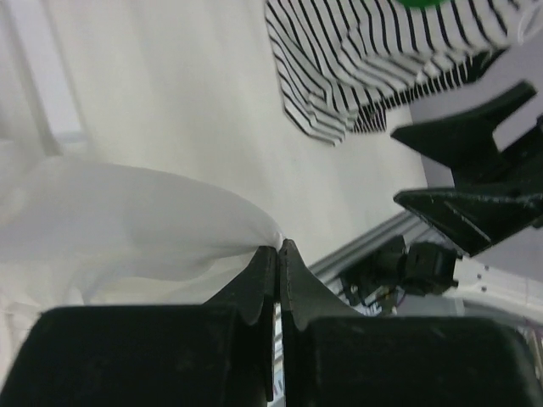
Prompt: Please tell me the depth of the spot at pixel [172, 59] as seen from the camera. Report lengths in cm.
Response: 42.8 cm

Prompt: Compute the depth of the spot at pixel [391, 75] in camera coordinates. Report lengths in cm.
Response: 50.7 cm

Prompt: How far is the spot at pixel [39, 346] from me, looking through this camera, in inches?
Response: 1.3 in

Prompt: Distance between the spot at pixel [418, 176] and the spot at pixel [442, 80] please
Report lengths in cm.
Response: 31.6 cm

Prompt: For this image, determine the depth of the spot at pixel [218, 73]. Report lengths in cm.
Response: 46.8 cm

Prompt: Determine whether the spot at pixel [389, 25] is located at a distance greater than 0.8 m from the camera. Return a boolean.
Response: false

